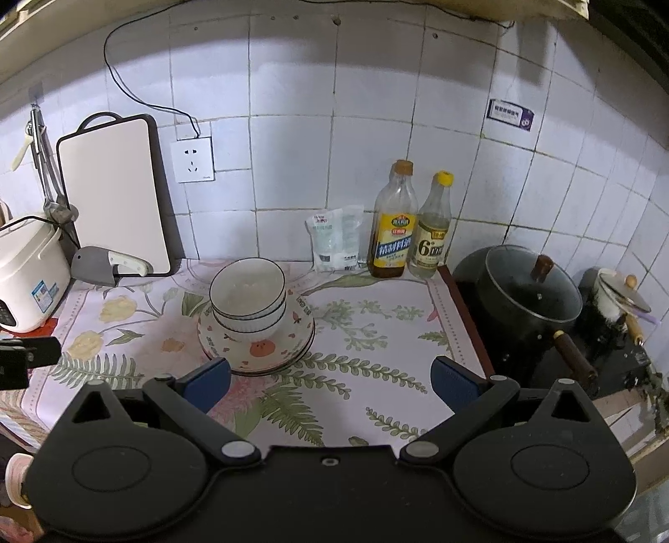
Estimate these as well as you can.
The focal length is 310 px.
Q1. Give a pixel on a black pot, and its distance along the optical axis in centimetres.
A1. (x=526, y=293), 52.9 centimetres

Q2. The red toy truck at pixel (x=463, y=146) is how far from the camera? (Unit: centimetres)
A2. not visible

